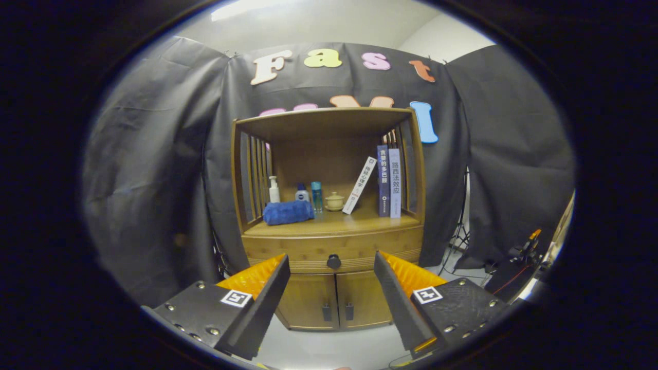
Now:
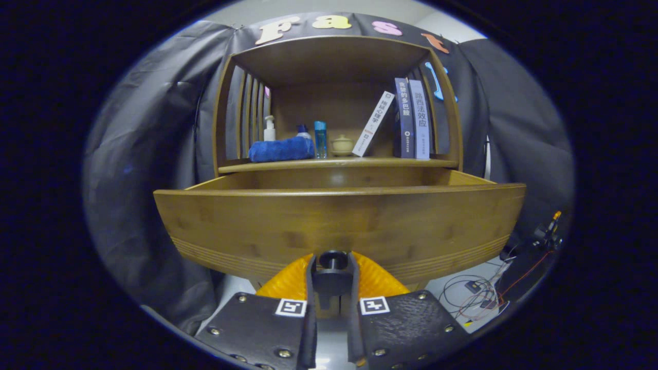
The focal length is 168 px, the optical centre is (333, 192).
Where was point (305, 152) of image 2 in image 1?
[307, 216]
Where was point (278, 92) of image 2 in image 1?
[277, 146]
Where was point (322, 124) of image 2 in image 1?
[317, 184]
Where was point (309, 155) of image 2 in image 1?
[309, 218]
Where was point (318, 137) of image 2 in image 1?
[315, 195]
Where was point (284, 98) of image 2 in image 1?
[283, 152]
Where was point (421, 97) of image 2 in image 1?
[397, 166]
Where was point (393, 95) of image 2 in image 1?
[375, 161]
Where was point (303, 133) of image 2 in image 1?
[302, 191]
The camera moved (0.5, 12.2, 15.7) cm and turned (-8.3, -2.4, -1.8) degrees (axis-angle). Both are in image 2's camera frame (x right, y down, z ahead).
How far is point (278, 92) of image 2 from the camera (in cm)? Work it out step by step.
Same point in image 1: (277, 146)
Lens distortion: too large to triangulate
Depth ≈ 57.0 cm
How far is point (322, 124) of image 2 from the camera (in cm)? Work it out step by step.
Same point in image 1: (317, 184)
Lens distortion: too large to triangulate
Depth ≈ 53.1 cm
